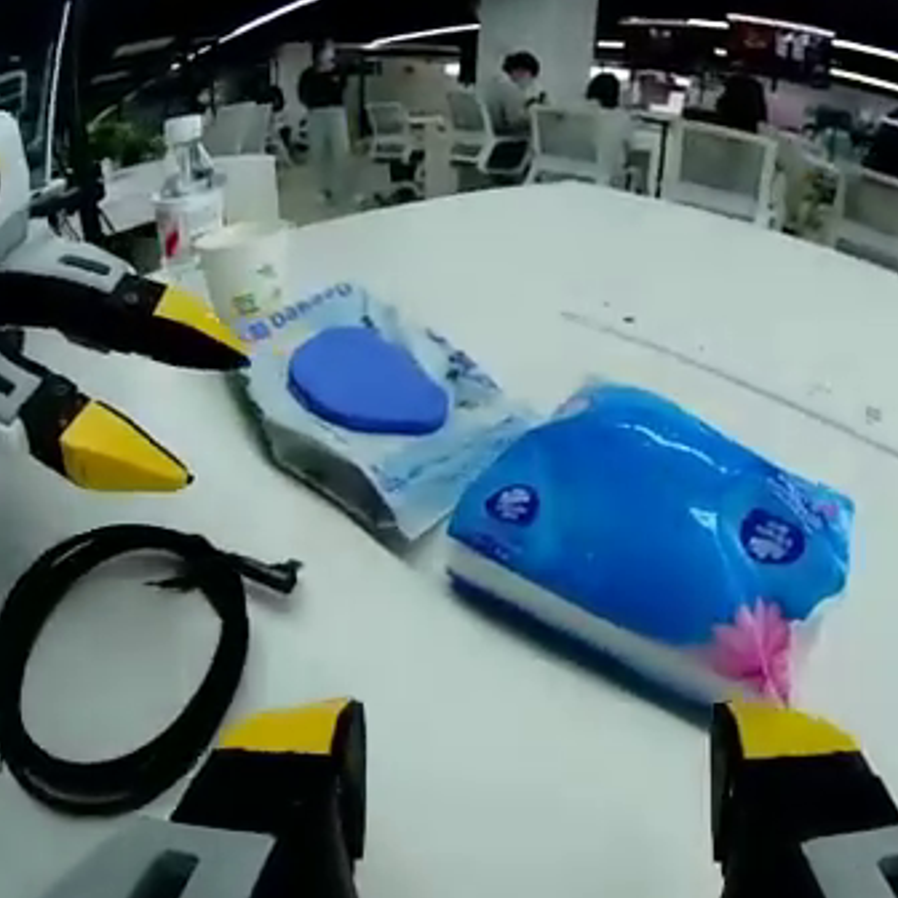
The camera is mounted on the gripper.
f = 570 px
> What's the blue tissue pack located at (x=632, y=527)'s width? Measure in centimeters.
The blue tissue pack located at (x=632, y=527) is roughly 8.0 cm across.
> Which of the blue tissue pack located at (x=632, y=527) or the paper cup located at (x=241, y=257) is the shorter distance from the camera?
Looking at the blue tissue pack located at (x=632, y=527) and the paper cup located at (x=241, y=257), the camera sits closer to the blue tissue pack.
